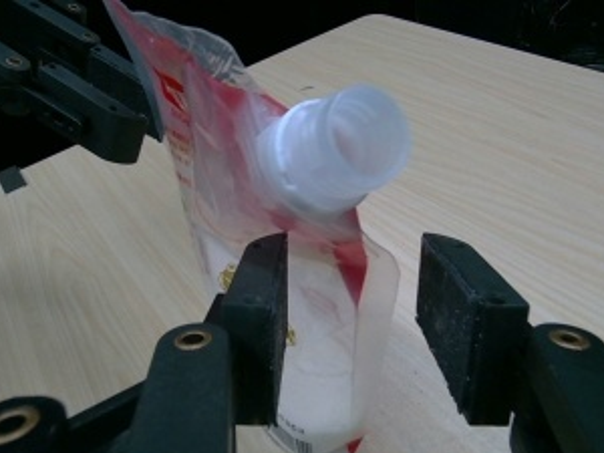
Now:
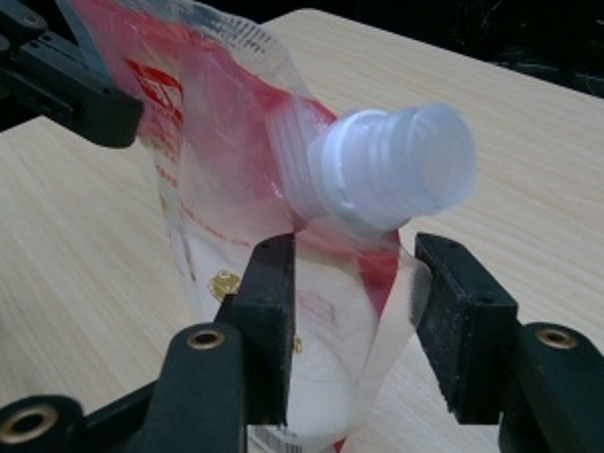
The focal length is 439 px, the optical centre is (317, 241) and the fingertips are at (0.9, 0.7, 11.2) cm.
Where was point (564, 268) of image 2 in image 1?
out of view
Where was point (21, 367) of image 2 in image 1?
[109, 357]
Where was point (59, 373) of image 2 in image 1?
[142, 360]
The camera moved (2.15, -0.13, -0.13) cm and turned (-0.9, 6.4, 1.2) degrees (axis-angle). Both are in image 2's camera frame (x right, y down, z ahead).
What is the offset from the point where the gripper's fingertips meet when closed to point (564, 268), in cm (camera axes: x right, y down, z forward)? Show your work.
In image 1: out of view, so can't triangulate
Estimated depth ≈ 29.5 cm
Right of the camera ≈ 16.8 cm
Down from the camera ≈ 1.9 cm
Offset = (right, down, depth) − fingertips = (16.8, 1.9, 29.5) − (0.9, 0.7, 11.2) = (15.9, 1.2, 18.3) cm
Between the fingers? no
